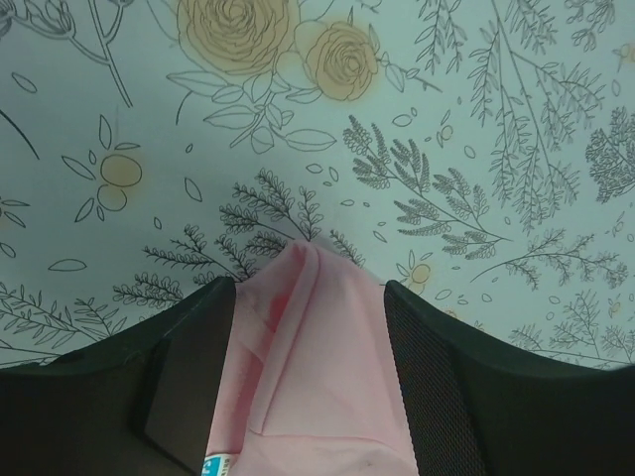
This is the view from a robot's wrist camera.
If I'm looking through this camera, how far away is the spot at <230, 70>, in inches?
About 5.2 inches
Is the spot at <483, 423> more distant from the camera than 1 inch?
Yes
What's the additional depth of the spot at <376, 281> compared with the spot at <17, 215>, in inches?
About 2.3 inches
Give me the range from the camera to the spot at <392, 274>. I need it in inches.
About 7.3 inches
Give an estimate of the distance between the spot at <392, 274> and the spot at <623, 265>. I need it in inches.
About 6.8 inches
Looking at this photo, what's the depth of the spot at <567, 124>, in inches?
About 7.5 inches
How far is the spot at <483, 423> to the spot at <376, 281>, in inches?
About 4.8 inches
